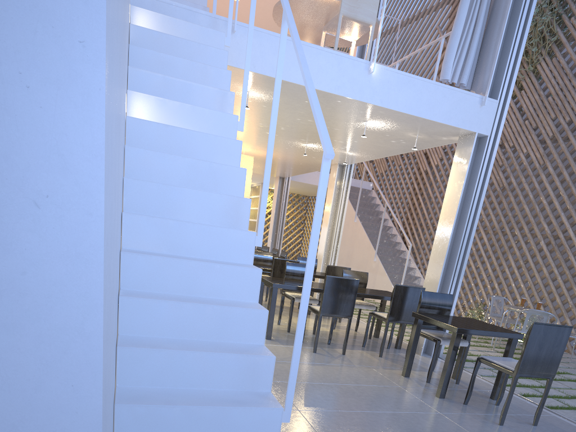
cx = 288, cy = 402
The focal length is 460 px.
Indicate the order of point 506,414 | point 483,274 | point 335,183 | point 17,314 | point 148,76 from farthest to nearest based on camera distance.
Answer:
point 483,274 → point 335,183 → point 506,414 → point 148,76 → point 17,314

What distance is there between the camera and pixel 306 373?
2.12 m

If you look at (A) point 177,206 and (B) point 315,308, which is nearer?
(A) point 177,206

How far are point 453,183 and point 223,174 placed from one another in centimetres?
171

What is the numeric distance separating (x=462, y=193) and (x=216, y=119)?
1.56m

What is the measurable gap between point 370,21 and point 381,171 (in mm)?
4126

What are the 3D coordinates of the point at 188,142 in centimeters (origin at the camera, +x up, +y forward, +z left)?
(84, 149, 32)

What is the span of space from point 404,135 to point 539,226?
3.79 m

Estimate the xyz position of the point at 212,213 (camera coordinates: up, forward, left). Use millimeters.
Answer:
(563, 1381, 226)

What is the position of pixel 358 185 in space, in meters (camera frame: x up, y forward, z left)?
(2.91, 6.22, -0.94)

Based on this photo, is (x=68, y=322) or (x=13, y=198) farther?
(x=68, y=322)

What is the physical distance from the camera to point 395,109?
2.28m

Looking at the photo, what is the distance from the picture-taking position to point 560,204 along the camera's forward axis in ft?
13.0

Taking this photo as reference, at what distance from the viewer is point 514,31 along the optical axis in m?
2.33

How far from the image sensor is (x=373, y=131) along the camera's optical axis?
9.08 feet

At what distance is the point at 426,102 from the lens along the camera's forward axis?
2315mm

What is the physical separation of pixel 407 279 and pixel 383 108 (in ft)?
10.4

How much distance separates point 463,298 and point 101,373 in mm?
4941

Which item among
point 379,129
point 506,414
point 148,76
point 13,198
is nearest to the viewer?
point 13,198

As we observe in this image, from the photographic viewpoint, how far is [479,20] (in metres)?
2.34

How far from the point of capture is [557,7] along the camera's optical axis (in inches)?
152

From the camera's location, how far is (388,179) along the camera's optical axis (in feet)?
19.9
